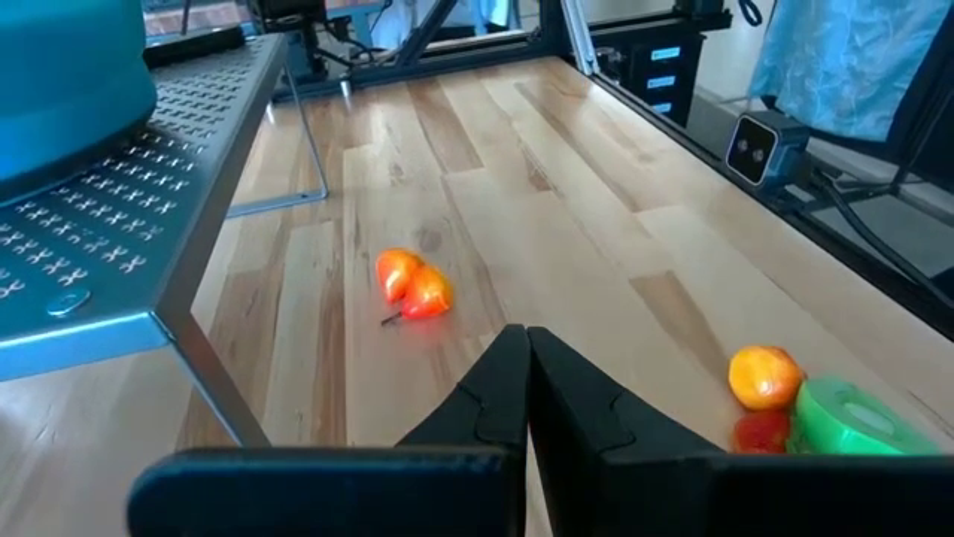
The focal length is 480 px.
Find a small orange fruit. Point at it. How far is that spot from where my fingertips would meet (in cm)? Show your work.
Where the fingertips would meet: pixel (524, 357), depth: about 11.0 cm
Small orange fruit: pixel (766, 375), depth: about 22.5 cm
Ahead = object depth - fingertip depth = 22.5 - 11.0 = 11.5 cm
Right of the fingertips: about 12.5 cm
Down from the fingertips: about 2.9 cm
Distance = sqrt(ahead^2 + right^2 + down^2) = sqrt(11.5^2 + 12.5^2 + 2.9^2) = 17.2 cm
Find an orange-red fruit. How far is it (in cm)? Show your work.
Location: (398, 263)
Edge pixels: (382, 290), (406, 250)
Span in the image = sqrt((406 - 382)^2 + (290 - 250)^2) = 47 px
Physical span: about 3.1 cm
Depth = focal length * physical span / span in the image = 480 * 3.1 / 47 = 31.7 cm
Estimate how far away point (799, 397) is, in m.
0.217
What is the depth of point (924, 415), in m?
0.228
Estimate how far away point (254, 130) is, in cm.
23.6
